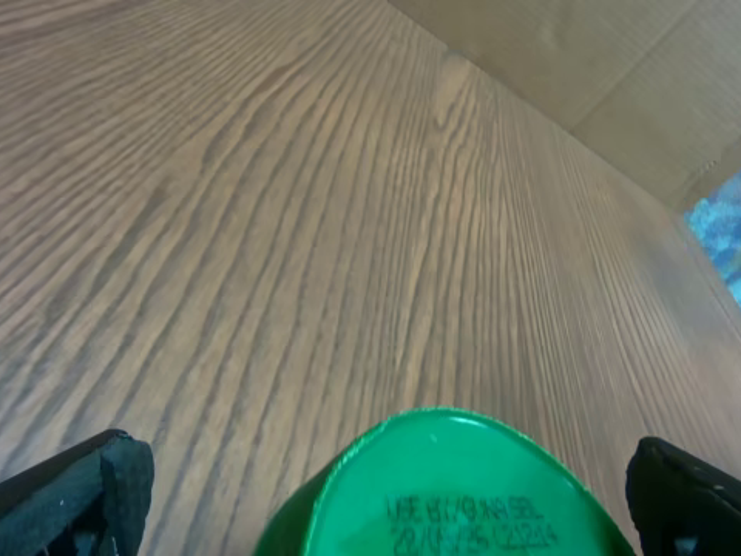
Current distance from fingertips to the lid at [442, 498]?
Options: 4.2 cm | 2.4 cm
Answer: 2.4 cm
